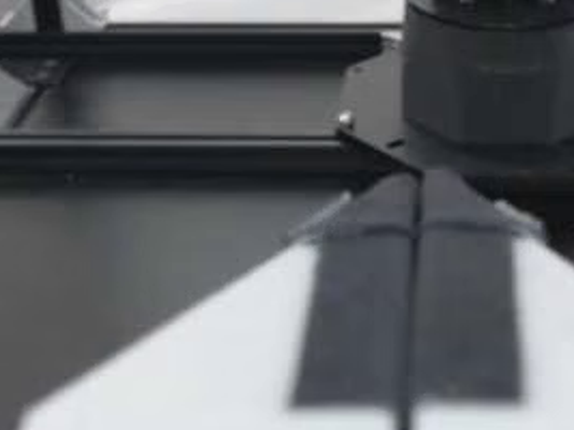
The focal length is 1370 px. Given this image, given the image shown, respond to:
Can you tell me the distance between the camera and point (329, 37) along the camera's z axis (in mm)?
964

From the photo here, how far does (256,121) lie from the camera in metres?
0.89

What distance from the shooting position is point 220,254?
2.430 ft

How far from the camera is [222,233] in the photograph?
763 millimetres

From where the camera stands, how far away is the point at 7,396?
25.21 inches

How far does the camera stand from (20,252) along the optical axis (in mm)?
761

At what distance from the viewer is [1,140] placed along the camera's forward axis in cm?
85.7

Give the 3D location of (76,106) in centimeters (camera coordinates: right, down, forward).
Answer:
(-13.9, -7.2, 92.7)

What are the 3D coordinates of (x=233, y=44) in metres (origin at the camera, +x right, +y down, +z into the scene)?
(-0.038, -0.121, 0.980)

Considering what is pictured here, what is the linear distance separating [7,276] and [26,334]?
0.202 feet

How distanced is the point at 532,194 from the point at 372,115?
0.12 meters

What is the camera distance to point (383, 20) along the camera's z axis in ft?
3.30

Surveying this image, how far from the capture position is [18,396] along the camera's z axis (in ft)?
2.10

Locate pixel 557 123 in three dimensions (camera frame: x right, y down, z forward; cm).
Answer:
(14.9, -5.1, 74.8)
